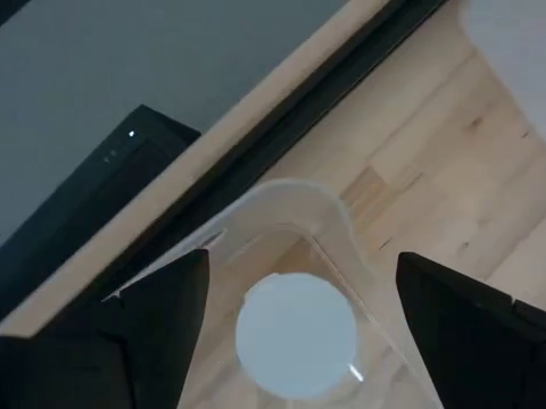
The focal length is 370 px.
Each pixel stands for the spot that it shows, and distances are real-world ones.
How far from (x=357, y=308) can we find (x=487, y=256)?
77mm

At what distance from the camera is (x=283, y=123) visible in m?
0.195

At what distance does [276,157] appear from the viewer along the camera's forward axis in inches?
7.77

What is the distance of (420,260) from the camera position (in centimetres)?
9.7

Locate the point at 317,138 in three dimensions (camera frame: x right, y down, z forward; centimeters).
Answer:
(2.5, -3.7, 20.6)

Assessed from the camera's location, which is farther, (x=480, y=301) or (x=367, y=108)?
(x=367, y=108)

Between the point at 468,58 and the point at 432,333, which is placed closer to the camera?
the point at 432,333

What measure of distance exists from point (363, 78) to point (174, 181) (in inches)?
4.65

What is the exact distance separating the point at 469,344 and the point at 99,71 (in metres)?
0.246

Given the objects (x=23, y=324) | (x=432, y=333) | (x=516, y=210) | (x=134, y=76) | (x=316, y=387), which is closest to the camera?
(x=432, y=333)

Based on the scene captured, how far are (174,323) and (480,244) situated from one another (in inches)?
7.13

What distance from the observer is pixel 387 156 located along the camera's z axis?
0.204 m

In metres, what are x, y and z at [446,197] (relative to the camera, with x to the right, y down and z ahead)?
(0.096, -0.004, 0.202)

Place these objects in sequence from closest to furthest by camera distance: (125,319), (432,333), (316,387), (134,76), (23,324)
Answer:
(125,319) < (432,333) < (316,387) < (23,324) < (134,76)

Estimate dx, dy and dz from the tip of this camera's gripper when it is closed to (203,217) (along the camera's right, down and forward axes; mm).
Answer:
(-47, -14, 80)

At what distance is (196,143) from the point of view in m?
0.188

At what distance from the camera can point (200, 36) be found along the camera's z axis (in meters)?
0.229

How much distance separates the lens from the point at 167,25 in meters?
0.233

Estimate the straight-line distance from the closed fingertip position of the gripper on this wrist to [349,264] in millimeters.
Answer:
96

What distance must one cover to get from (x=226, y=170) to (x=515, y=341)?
0.494 ft

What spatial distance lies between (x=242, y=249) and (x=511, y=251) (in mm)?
147

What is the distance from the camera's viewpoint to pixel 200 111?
222 millimetres

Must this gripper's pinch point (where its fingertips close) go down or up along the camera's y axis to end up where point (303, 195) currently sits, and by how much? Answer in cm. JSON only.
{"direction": "up", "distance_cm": 2.5}

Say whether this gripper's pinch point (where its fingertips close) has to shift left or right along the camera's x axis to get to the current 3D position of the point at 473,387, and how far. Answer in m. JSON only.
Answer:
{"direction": "right", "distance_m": 0.029}

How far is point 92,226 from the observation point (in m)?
0.202

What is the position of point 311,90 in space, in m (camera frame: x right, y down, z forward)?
(0.020, -0.061, 0.197)

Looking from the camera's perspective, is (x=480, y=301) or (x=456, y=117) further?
(x=456, y=117)
